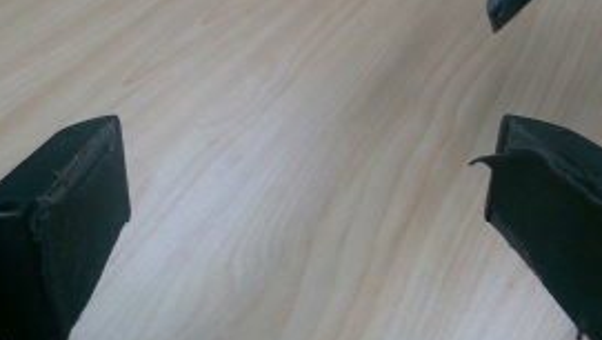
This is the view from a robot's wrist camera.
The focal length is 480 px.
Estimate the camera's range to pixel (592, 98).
0.339 m, roughly.

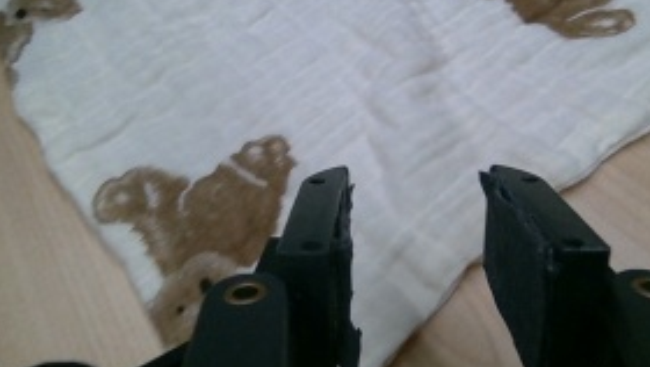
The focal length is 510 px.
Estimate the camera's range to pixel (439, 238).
0.149 m, roughly.

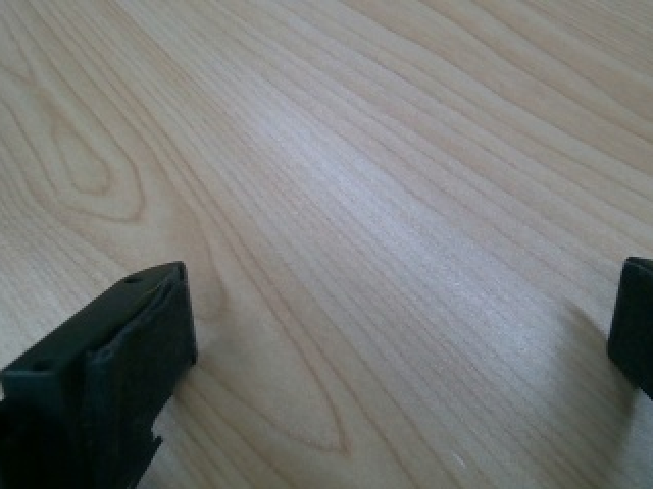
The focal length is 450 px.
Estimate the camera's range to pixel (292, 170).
0.120 m, roughly.

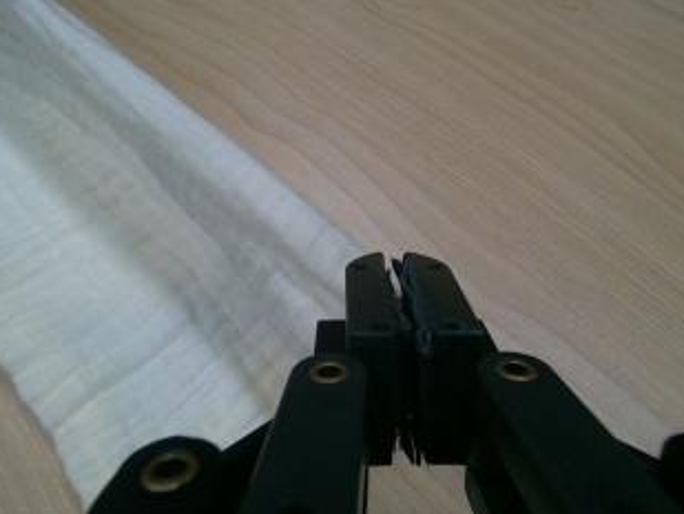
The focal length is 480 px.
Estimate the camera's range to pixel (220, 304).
0.173 m, roughly.

